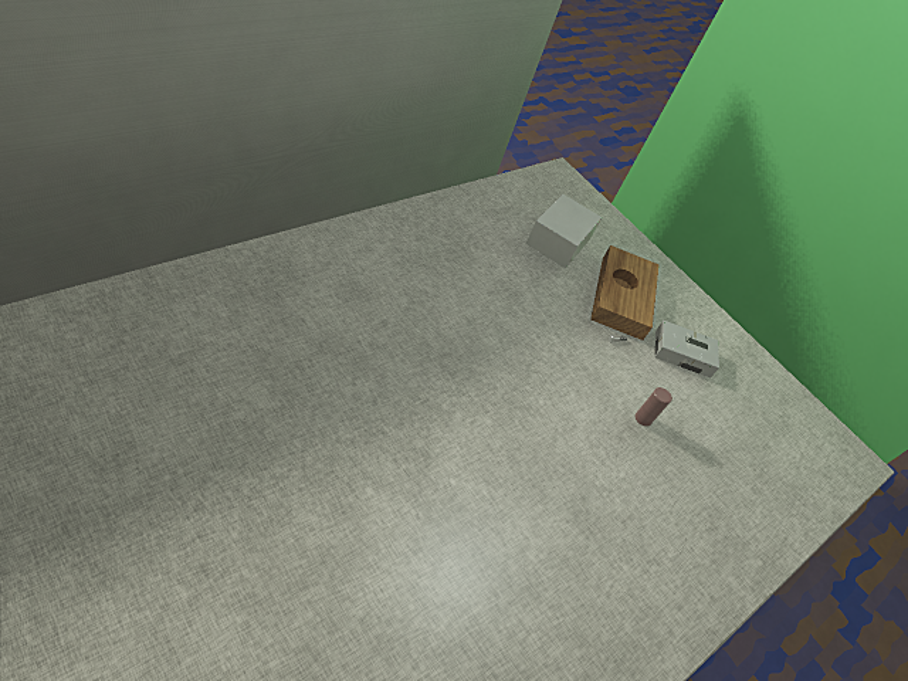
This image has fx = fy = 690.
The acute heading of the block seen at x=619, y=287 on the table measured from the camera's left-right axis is 74°.
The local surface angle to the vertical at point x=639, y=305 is 90°.
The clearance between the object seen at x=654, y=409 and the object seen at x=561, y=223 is 10.4 in.
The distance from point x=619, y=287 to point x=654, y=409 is 8.8 in.
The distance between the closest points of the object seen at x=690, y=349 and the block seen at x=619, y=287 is 0.7 in.
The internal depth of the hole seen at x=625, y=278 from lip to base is 0.8 in.
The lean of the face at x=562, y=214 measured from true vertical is 90°.
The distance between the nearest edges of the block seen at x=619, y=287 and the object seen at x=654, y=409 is 5.2 in.
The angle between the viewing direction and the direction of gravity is 42°.
